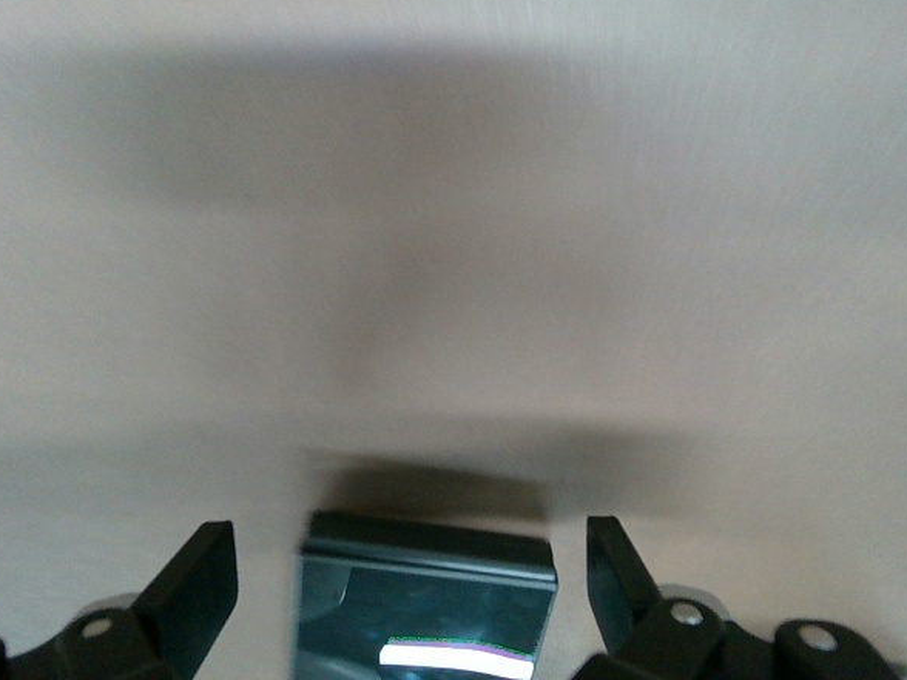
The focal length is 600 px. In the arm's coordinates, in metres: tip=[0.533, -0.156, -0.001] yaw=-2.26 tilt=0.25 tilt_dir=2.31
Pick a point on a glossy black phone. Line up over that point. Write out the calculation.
Glossy black phone: at (424, 603)
Where the gripper would land: (411, 529)
Offset right in the image ≈ 0.004 m
Offset up in the image ≈ -0.010 m
Image right, in the arm's axes = (cos(yaw), sin(yaw)) = (cos(-2.26), sin(-2.26)) = (-0.636, -0.772)
Image up, in the arm's axes = (-sin(yaw), cos(yaw)) = (0.772, -0.636)
Move = offset right × image right + offset up × image up = 0.004 × (-0.636, -0.772) + (-0.010) × (0.772, -0.636) = (-0.010, 0.003) m
Goal = tip + move = (0.533, -0.156) + (-0.010, 0.003) = (0.523, -0.153) m
Distance to move = √((-0.010)² + 0.003²) = 0.010 m
Lined up already (within 0.02 m)? 0.010 < 0.02, so yes
